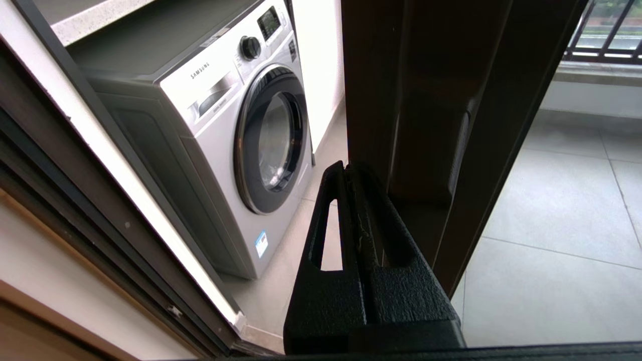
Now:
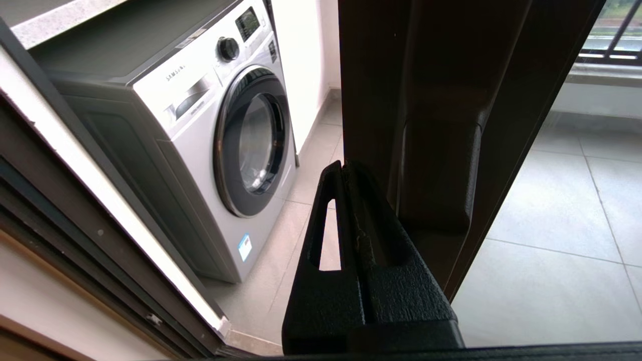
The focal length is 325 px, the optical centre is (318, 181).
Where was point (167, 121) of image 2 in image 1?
[191, 118]
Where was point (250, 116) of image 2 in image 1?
[269, 114]
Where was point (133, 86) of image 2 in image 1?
[160, 83]
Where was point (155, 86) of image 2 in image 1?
[180, 84]
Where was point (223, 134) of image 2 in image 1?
[243, 131]
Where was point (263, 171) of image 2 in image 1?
[280, 169]
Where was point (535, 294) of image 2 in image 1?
[555, 299]
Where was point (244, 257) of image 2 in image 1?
[260, 254]
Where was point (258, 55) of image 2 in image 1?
[278, 54]
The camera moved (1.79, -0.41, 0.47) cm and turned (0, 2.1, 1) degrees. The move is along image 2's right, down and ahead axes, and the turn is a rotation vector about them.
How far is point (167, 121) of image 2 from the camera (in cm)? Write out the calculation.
Match in image 1: (191, 118)
Lens distortion: small
Corrected for the turn = (191, 118) rotated by (0, -2.1, -1) degrees = (176, 119)
Parallax in x = 176 - 167 = 9 px, too small to triangulate
Estimated depth ≈ 73.0 cm
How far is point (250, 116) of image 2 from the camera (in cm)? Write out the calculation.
Match in image 1: (269, 114)
Lens distortion: small
Corrected for the turn = (269, 114) rotated by (0, -2.1, -1) degrees = (256, 115)
Parallax in x = 256 - 250 = 6 px, too small to triangulate
Estimated depth ≈ 103.8 cm
